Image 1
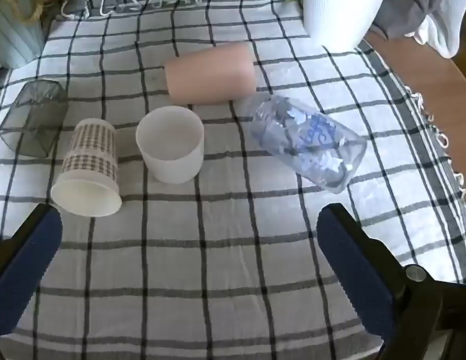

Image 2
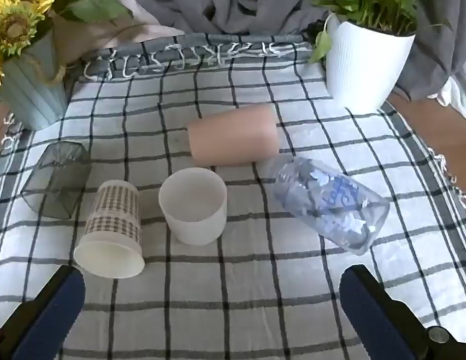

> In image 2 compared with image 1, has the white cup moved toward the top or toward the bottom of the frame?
toward the bottom
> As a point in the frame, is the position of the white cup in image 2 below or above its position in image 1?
below
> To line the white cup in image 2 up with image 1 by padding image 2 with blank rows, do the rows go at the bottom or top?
bottom
